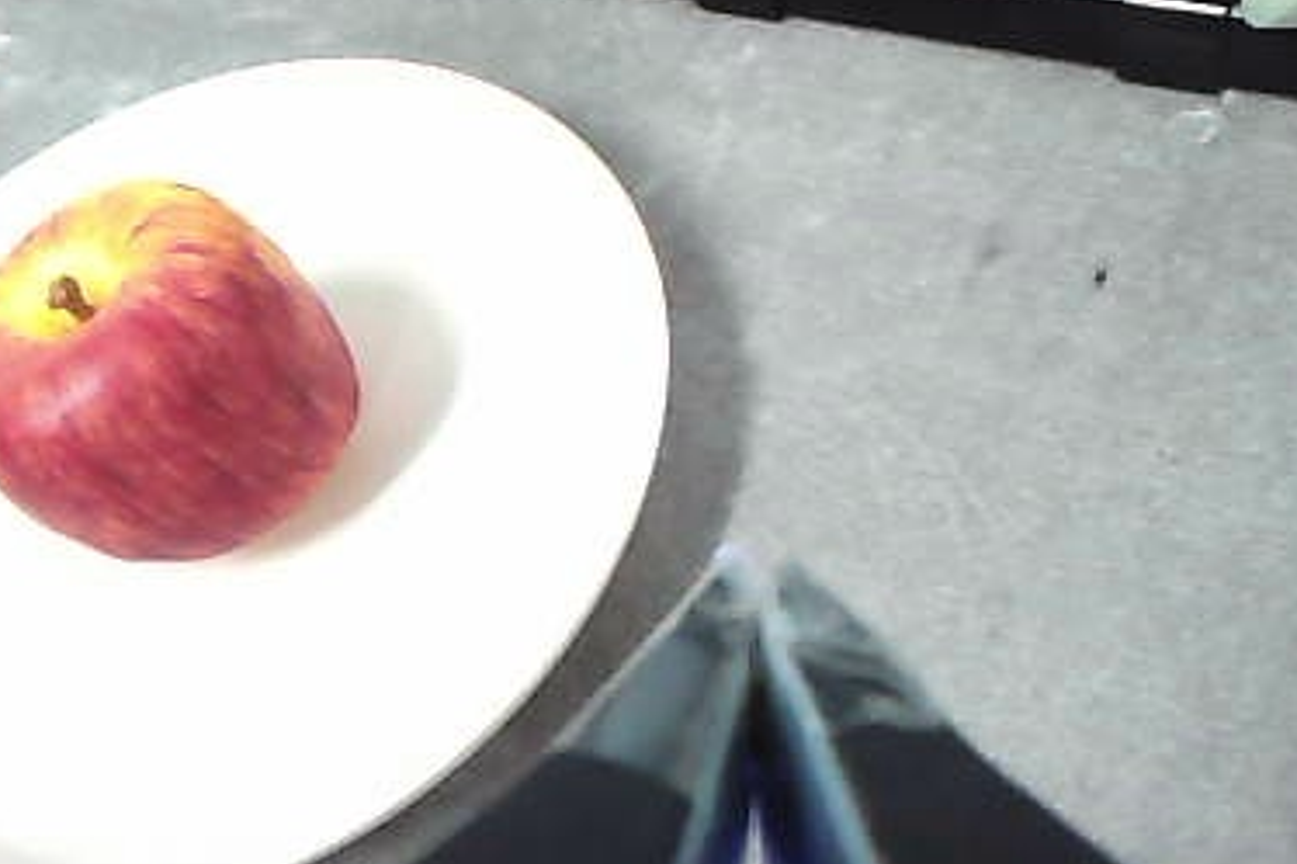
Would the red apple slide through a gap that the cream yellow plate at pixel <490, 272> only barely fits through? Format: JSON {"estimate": "yes"}
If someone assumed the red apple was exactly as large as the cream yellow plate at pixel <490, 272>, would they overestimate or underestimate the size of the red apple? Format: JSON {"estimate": "overestimate"}
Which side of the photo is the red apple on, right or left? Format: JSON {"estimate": "left"}
